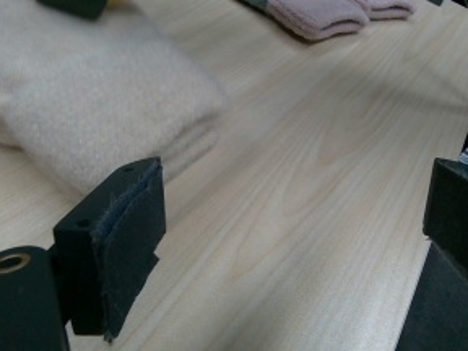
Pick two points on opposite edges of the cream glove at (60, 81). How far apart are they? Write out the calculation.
True span: about 6.5 cm
Endpoints: (40, 165), (77, 18)
Span in the image = sqrt((77 - 40)^2 + (165 - 18)^2) = 152 px
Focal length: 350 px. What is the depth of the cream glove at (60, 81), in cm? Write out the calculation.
Depth = focal length * true span / span in the image = 350 * 6.5 / 152 = 15.0 cm
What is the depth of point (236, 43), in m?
0.25
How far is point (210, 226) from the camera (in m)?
0.16
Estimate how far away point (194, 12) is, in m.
0.27
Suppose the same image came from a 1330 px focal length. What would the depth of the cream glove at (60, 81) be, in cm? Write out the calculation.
Depth = focal length * true span / span in the image = 1330 * 6.5 / 152 = 56.9 cm
